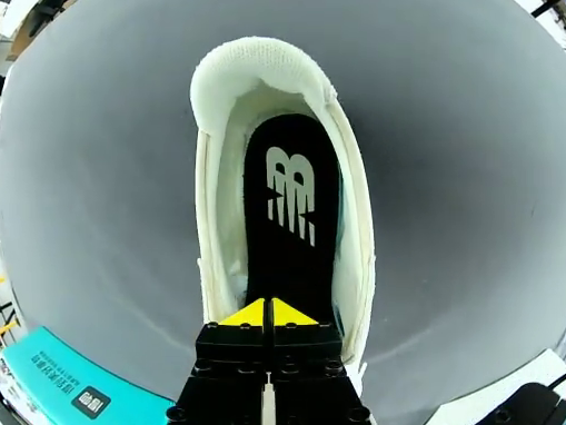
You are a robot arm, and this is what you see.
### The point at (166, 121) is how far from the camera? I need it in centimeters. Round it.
18

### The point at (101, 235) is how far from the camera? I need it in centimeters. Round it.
20

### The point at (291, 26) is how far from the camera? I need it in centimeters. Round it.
16

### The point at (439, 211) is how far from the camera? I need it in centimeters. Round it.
17

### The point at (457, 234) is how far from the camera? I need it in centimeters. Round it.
17

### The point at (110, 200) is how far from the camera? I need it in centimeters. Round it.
20

